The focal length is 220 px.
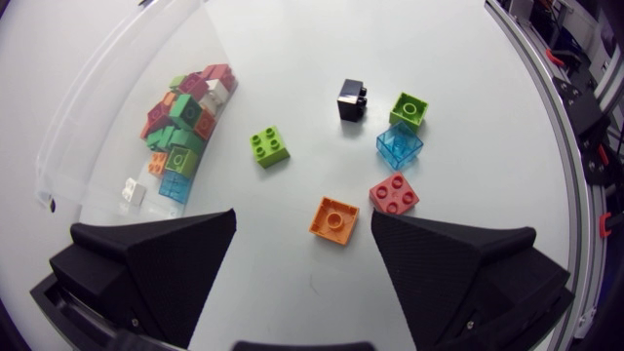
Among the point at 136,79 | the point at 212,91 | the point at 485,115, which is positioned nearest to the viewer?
the point at 136,79

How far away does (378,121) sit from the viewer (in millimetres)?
221

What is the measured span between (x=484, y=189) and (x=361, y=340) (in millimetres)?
178

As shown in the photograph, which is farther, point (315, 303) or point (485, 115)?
point (485, 115)

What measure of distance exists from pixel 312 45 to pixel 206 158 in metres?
0.224

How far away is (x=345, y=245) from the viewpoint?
0.177m

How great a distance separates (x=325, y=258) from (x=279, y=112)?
0.171 meters

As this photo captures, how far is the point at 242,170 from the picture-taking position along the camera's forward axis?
0.237 meters

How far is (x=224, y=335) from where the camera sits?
0.159 metres

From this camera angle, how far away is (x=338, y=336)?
0.463 feet

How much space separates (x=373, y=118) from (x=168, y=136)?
21.8 centimetres

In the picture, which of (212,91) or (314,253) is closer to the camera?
(314,253)

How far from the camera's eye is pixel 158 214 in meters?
0.194

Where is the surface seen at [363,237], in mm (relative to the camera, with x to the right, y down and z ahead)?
(52, 67, 176)

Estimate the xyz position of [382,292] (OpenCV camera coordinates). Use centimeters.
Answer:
(6.6, 11.1, 15.0)

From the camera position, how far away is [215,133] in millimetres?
273

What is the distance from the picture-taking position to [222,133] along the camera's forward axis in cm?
27.0

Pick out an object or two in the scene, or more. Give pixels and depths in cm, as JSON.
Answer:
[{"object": "red brick", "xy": [394, 193], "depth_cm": 16.8}, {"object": "orange brick", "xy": [332, 216], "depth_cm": 17.3}]
